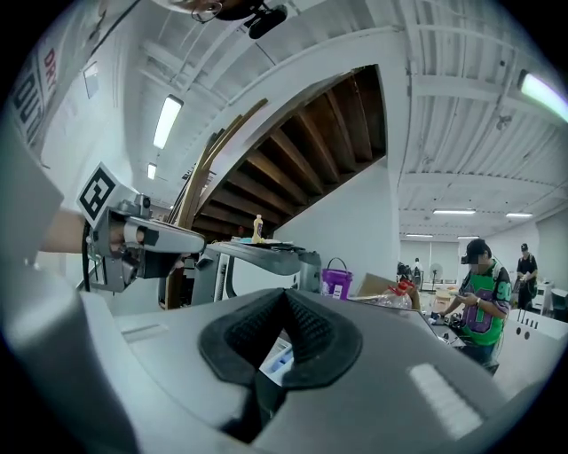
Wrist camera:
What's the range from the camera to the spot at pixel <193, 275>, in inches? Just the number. 58.3
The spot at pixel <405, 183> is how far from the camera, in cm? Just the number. 199.8
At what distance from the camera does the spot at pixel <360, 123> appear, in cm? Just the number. 107.4
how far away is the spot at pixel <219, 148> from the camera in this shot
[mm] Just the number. 1256
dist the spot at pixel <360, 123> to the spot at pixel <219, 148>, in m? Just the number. 1.505
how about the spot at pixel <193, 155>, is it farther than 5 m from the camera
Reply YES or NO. NO
